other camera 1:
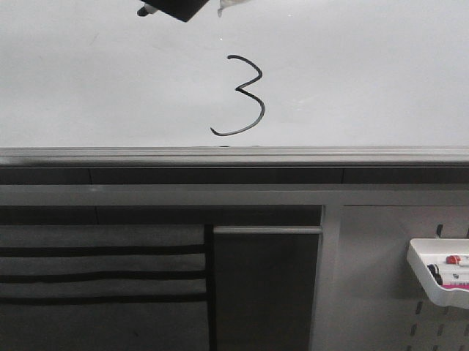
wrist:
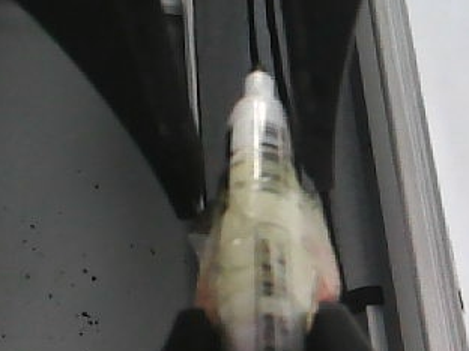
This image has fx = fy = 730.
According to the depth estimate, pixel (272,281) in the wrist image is 11.3 centimetres from the camera.
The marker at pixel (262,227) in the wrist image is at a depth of 12.3 centimetres.
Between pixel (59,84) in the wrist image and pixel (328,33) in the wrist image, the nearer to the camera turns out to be pixel (328,33) in the wrist image.
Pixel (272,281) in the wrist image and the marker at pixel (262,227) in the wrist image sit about 1.3 centimetres from each other.
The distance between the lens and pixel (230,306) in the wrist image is 11.0 centimetres.
